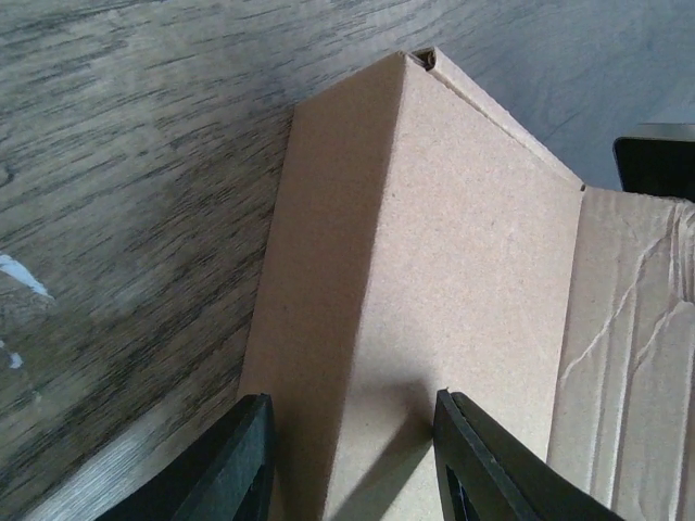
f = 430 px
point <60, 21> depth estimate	0.089m.
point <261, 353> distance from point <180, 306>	0.024m.
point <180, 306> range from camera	0.108m.
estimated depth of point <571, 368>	0.133m.
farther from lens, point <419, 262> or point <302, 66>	Point <302, 66>.
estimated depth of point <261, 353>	0.111m.
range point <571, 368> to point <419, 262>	0.078m.
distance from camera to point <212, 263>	0.113m.
